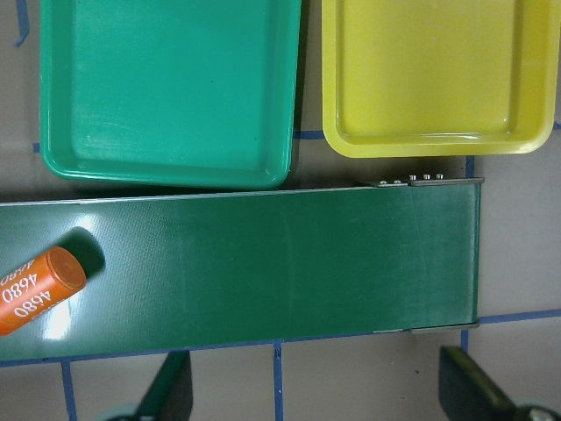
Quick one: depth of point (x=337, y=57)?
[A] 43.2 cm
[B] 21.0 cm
[A] 43.2 cm
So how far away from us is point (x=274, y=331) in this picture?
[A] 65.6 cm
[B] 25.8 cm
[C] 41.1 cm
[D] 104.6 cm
[C] 41.1 cm
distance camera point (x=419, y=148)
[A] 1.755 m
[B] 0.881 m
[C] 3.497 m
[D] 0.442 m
[D] 0.442 m
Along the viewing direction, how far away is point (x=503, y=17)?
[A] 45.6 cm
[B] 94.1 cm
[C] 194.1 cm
[A] 45.6 cm
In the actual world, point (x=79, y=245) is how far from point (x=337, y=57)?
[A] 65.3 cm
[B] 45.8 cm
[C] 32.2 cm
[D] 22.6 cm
[C] 32.2 cm
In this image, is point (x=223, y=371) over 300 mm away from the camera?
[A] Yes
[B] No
[A] Yes
